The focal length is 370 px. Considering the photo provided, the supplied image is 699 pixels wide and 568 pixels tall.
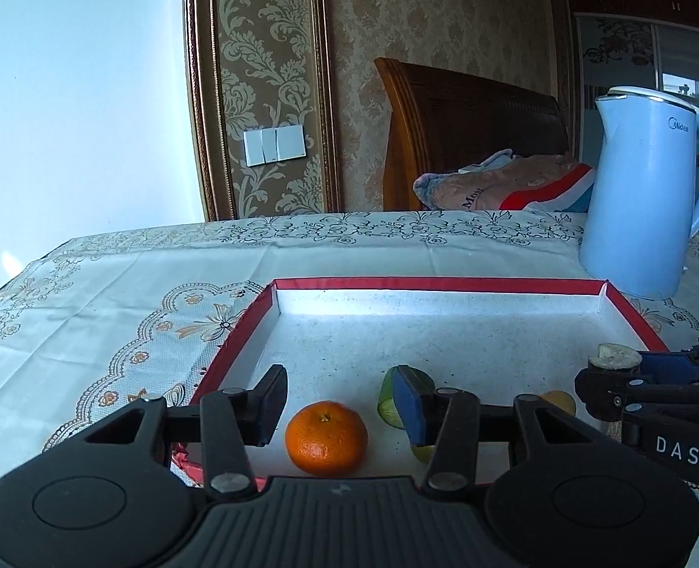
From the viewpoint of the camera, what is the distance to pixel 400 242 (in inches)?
18.89

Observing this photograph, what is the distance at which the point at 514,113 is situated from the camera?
1.621 m

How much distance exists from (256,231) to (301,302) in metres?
0.266

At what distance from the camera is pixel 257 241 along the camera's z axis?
1.691 feet

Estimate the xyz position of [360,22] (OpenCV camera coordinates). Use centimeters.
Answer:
(4.1, -84.9, 99.0)

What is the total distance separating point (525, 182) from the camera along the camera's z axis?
1.197 meters

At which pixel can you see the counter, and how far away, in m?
(146, 276), 0.425 m

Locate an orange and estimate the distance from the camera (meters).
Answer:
(327, 438), 0.173 meters

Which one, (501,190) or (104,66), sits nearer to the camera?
(104,66)

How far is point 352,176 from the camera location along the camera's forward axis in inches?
45.93

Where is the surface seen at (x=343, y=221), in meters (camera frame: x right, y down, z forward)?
(-0.009, -0.095, 0.567)

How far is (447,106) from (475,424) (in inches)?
54.76

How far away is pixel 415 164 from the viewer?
3.743 ft

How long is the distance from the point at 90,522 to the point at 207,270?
41.9cm

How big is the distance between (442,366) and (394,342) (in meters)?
0.045

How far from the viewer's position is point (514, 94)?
1.630 metres

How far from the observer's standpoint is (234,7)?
0.687m

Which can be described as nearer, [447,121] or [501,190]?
[501,190]

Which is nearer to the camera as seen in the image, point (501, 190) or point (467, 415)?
point (467, 415)
